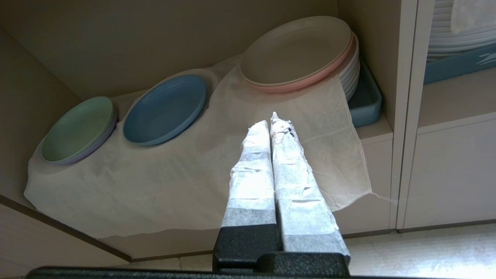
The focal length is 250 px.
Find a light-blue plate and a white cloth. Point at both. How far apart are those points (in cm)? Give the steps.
Light-blue plate: at (166, 111), depth ≈ 54.1 cm
White cloth: at (136, 190), depth ≈ 49.9 cm
Difference in the image plane ≈ 17.0 cm
Depth difference = 54.1 - 49.9 = 4.2 cm
Straight-line distance = √(difference in the image plane² + depth difference²) = √(17.0² + 4.2²) = 17.5 cm
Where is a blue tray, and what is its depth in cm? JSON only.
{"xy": [476, 60], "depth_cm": 37.4}
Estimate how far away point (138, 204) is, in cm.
52.3
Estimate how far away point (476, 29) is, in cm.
34.5
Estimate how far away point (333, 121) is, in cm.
37.6
